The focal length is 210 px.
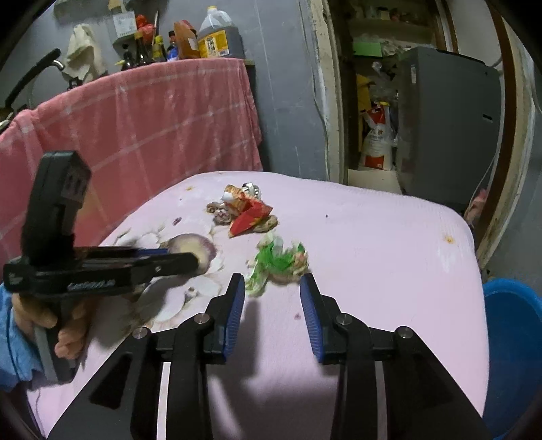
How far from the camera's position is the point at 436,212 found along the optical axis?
185mm

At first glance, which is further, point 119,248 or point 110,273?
point 119,248

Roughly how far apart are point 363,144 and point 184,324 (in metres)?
1.598

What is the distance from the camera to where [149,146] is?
0.315 meters

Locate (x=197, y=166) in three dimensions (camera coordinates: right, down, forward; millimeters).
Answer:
(-160, -135, 439)

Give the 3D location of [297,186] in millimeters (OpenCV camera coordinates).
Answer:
(39, -54, 279)

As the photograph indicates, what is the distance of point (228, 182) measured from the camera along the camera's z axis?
29.9cm

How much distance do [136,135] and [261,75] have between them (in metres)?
0.461

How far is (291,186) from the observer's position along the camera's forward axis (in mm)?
281

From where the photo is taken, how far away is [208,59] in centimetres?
36.2

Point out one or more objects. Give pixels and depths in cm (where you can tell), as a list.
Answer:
- green wrapper [279,262]: 14.5 cm
- red checked cloth [136,135]: 28.3 cm
- blue bucket [511,349]

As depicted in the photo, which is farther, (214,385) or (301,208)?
(301,208)

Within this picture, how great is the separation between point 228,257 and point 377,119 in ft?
4.841

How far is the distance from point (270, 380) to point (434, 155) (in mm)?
1076

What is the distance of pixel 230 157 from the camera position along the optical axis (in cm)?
52.3

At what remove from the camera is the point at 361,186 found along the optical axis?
1.212 metres

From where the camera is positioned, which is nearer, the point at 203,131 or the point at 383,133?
the point at 203,131

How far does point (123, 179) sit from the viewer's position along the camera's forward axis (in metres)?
0.287
